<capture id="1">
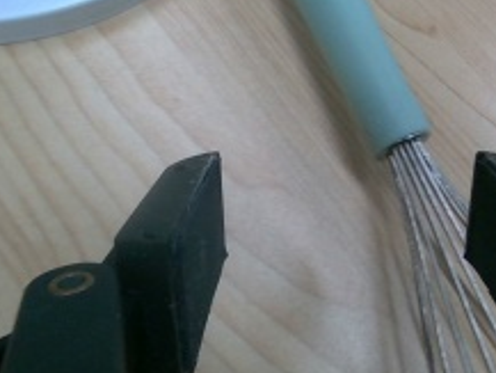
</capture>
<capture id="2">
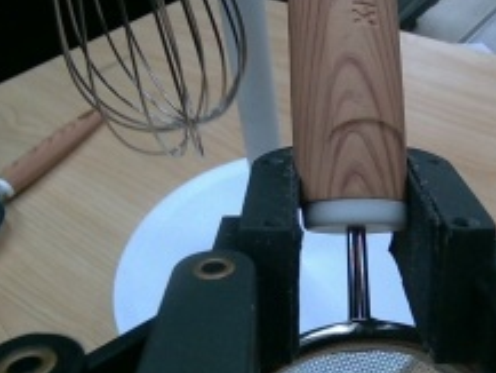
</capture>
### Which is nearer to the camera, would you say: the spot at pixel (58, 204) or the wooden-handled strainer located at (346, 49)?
wooden-handled strainer located at (346, 49)

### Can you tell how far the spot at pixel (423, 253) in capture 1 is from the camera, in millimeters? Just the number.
165

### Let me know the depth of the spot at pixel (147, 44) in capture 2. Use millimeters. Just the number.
603

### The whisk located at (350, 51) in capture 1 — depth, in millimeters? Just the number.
168

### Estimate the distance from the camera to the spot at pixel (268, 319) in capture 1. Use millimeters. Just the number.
162

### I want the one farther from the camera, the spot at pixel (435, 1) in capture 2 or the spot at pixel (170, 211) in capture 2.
spot at pixel (435, 1) in capture 2

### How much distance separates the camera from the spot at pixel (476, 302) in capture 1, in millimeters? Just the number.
165

